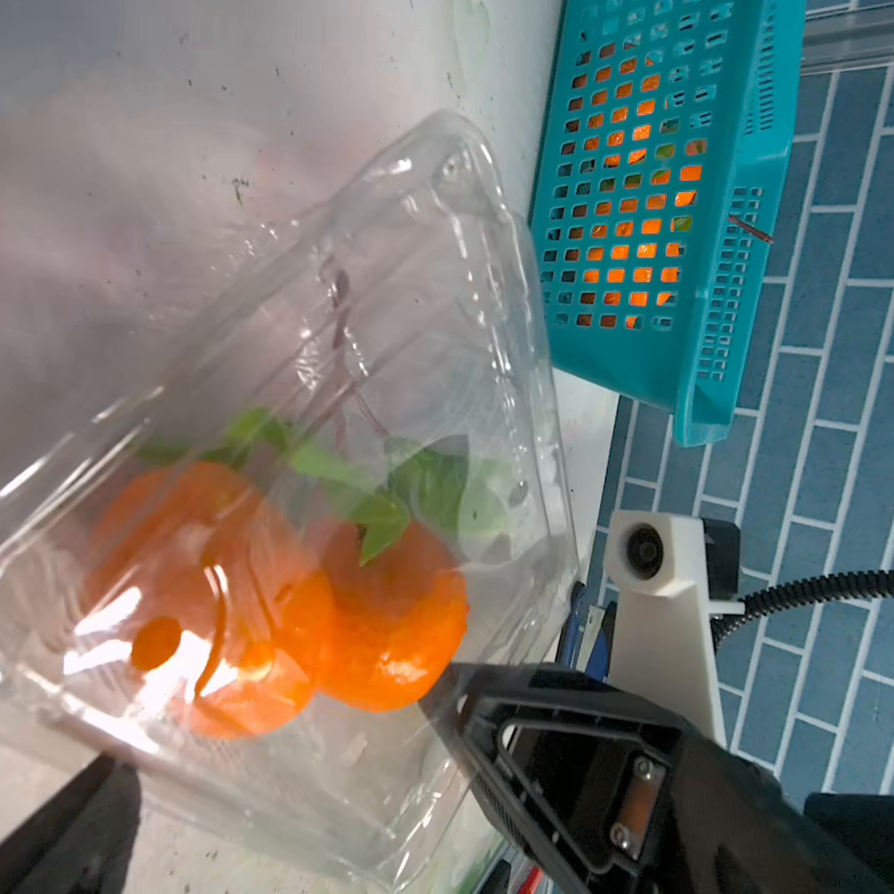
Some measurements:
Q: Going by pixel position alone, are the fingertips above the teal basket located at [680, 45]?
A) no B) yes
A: A
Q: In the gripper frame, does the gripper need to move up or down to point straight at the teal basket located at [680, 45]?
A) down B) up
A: B
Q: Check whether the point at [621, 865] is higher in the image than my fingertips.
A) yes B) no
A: B
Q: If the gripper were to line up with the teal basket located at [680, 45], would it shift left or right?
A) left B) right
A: B
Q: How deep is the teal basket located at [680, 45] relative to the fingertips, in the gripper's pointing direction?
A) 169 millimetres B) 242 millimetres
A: B
